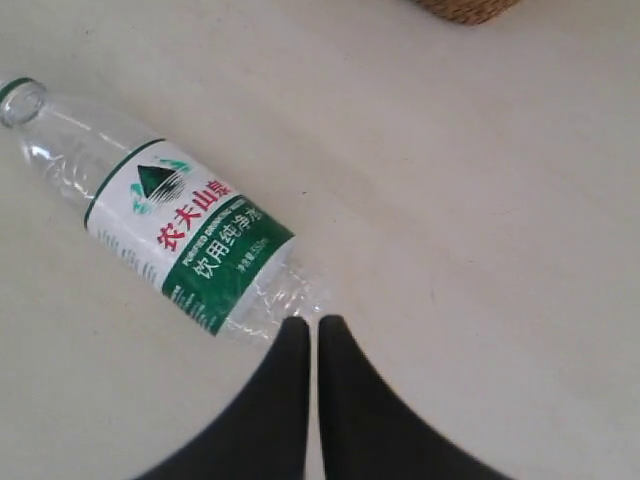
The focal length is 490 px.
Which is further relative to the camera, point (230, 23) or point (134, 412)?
point (230, 23)

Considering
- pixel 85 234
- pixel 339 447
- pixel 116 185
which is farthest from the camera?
pixel 85 234

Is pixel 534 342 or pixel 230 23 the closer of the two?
pixel 534 342

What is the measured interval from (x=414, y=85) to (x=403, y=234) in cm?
10.0

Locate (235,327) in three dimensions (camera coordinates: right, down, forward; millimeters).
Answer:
(-50, 65, 295)

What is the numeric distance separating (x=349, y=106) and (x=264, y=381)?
0.262 meters

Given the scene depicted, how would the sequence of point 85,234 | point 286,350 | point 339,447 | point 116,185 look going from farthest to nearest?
point 85,234 → point 116,185 → point 286,350 → point 339,447

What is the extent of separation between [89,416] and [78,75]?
0.708 ft

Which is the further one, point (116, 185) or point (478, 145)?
point (478, 145)

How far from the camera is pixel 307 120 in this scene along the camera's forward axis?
1.060ft

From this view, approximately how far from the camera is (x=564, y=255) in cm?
30.3

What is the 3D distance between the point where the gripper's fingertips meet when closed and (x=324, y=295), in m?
0.181

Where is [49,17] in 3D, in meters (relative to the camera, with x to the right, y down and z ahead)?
(-0.183, -0.137, 0.339)

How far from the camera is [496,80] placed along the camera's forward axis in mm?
327

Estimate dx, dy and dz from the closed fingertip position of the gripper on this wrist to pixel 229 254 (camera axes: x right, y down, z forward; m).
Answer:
(-0.045, -0.013, 0.129)

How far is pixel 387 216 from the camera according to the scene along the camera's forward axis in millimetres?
310

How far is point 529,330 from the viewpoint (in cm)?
29.5

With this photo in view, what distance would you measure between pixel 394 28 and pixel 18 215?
0.893 feet

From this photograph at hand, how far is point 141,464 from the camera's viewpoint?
285 mm

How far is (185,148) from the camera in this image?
320 mm

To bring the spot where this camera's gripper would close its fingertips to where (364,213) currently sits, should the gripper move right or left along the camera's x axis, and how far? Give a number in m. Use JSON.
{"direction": "right", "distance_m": 0.030}

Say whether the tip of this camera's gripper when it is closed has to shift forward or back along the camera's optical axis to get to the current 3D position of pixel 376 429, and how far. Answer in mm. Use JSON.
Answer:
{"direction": "back", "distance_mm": 49}

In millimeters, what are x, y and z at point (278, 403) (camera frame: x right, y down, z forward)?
(-6, 29, 78)

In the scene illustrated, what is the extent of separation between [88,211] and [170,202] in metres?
0.049

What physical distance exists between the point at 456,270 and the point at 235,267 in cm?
13.8

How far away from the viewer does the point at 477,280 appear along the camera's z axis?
0.301 meters

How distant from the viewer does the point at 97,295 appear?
0.303 meters
